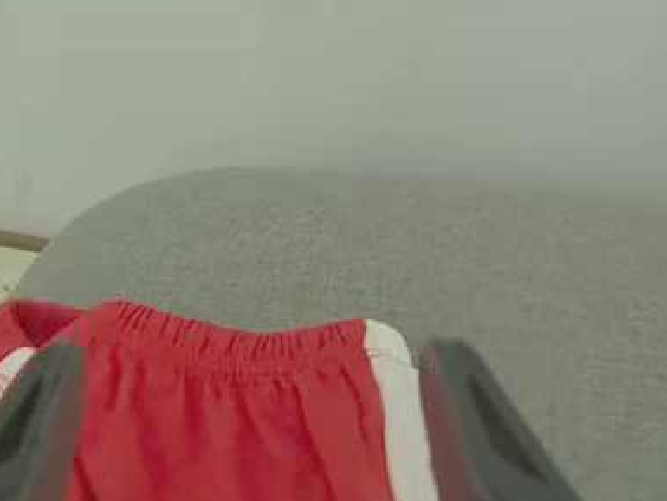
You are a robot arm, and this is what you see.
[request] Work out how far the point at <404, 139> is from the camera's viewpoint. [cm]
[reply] 45.8
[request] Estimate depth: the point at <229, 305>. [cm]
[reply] 26.3
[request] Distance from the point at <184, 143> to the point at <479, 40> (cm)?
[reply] 17.1
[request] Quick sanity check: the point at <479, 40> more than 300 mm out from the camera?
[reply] Yes.
